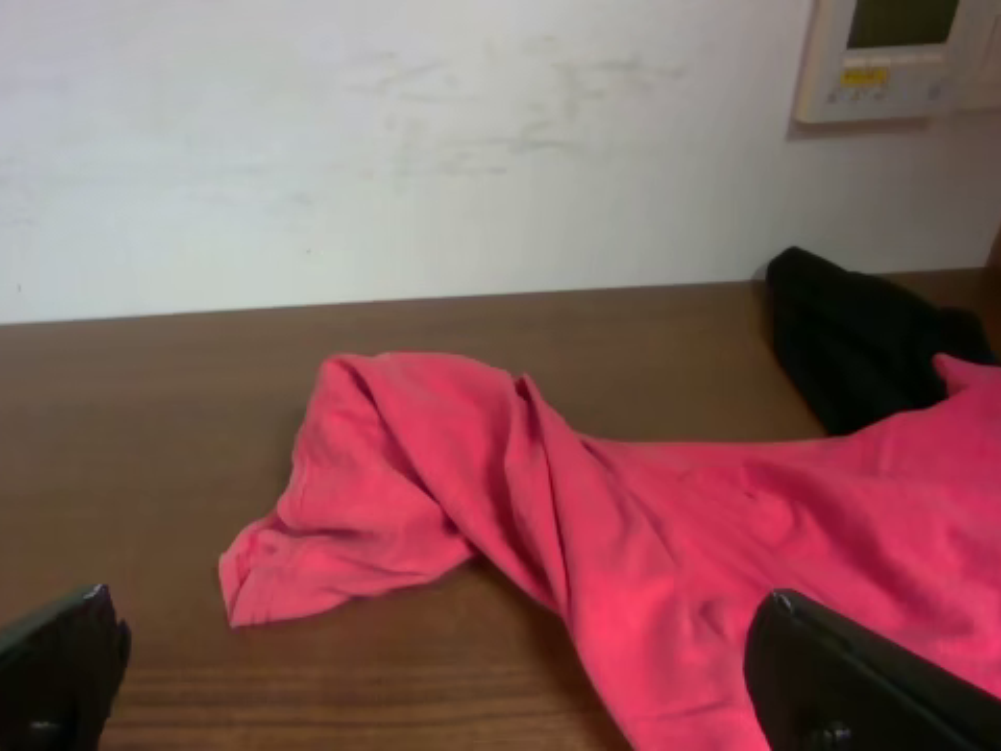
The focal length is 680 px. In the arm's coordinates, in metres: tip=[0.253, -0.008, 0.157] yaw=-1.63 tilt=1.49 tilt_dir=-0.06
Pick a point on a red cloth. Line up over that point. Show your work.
Red cloth: pixel (929, 520)
Spot straight below the gripper: below the image
Gap right in the image ~ 0.216 m
Gap up in the image ~ 0.167 m
Image right, in the arm's axes = (cos(yaw), sin(yaw)) = (cos(-1.63), sin(-1.63)) = (-0.059, -0.998)
Image up, in the arm's axes = (-sin(yaw), cos(yaw)) = (0.998, -0.059)
Move = gap right * image right + gap up * image up = 0.216 * (-0.059, -0.998) + 0.167 * (0.998, -0.059) = (0.154, -0.225) m
Target = tip + move = (0.253, -0.008) + (0.154, -0.225) = (0.407, -0.233) m
Distance to move = sqrt(0.154**2 + (-0.225)**2) = 0.273 m
Lined up already (within 0.02 m)? 0.273 >= 0.02, so no
